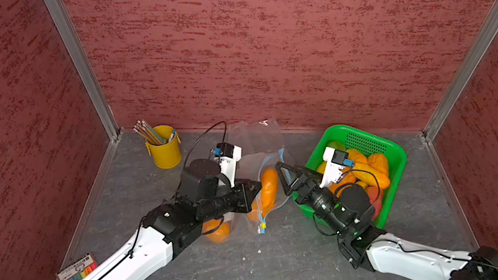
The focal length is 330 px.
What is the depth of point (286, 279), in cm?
88.9
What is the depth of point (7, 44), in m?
0.737
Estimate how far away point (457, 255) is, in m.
0.509
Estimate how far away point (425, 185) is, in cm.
109.4
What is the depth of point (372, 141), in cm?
109.7
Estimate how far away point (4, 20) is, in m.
0.733
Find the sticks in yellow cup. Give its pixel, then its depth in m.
(141, 126), 0.998 m
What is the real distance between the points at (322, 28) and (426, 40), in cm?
31.7
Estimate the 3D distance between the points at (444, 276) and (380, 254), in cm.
12.8
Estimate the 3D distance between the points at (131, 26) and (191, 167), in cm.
59.3
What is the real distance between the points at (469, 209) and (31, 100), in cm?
129.1
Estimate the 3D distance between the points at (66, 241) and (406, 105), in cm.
119.2
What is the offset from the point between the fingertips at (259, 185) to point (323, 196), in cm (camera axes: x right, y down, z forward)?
13.8, 2.2, -5.2
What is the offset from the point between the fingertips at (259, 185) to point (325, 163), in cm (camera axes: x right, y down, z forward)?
14.3, -5.1, -4.3
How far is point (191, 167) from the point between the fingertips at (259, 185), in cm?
22.4
